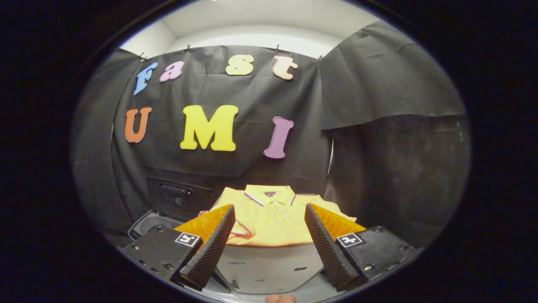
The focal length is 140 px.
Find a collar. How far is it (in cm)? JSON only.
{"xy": [262, 194], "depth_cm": 45.0}
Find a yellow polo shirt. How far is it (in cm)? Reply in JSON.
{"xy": [270, 225], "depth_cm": 27.9}
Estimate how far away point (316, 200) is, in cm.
44.4
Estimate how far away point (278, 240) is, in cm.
22.4
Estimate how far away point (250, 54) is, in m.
0.789
